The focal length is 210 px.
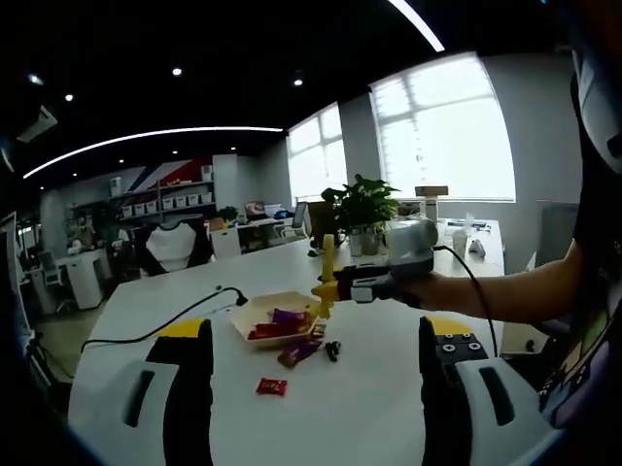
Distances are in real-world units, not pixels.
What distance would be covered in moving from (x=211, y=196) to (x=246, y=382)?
4823mm

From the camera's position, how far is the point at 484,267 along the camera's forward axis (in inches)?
20.44

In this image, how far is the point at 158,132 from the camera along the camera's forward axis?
228.0 cm

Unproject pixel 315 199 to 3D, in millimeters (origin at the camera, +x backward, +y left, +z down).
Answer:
(-3716, 19, -575)

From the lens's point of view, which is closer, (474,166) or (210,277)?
(210,277)

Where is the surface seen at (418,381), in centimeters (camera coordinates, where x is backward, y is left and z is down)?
(-20.9, -14.9, 21.9)

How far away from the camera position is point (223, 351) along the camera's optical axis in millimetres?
317

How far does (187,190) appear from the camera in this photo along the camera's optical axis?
4066 mm

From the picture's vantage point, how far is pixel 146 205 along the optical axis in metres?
3.36

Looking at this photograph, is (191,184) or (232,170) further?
(232,170)

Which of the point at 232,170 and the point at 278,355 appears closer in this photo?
the point at 278,355

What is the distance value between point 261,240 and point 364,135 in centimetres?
253.0

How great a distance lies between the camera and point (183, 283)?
0.68 m

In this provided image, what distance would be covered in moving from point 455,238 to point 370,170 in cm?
212.0

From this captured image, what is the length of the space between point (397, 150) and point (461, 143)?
2.786 ft

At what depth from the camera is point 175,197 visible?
150.58 inches

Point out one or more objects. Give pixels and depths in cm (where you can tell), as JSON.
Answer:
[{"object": "black cable", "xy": [165, 325]}, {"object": "cream paper tray", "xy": [255, 309], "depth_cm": 46.5}, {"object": "potted plant", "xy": [358, 209], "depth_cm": 92.9}]

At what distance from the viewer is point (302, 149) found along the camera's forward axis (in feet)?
12.29
